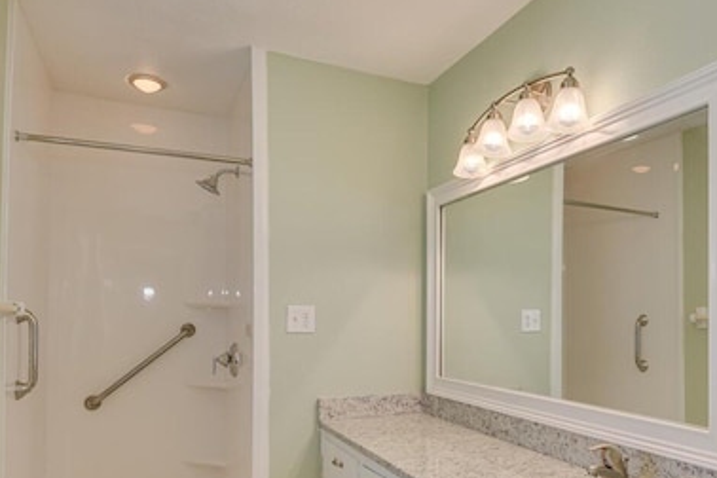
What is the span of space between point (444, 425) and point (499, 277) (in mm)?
660

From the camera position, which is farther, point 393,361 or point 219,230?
point 219,230

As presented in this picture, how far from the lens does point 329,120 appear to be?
8.60 feet

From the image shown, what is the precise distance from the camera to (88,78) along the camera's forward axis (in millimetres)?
3008

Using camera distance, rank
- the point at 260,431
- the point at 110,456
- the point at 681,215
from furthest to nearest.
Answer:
the point at 110,456, the point at 260,431, the point at 681,215

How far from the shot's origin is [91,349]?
3.19m

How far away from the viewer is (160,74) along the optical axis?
2.90 metres

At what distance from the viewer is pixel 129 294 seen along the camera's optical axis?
3.27 m

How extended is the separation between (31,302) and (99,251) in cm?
58

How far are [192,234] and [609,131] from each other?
8.09ft

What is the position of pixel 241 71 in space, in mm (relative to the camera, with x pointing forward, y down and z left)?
(2812, -763, 517)

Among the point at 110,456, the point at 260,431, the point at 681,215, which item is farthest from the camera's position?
the point at 110,456

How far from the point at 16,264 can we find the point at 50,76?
1096 millimetres

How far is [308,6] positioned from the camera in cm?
220

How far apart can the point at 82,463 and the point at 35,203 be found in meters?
1.39

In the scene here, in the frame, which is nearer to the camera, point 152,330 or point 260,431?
point 260,431

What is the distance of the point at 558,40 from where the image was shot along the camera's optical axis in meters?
1.88

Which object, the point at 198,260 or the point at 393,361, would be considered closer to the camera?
the point at 393,361

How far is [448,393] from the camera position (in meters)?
2.34

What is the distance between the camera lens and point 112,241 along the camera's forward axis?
328 cm

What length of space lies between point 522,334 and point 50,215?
2537 millimetres

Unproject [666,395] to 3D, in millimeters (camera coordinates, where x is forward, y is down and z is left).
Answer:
(1320, 406, -804)

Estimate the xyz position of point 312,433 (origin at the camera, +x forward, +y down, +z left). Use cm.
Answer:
(238, 85, 19)
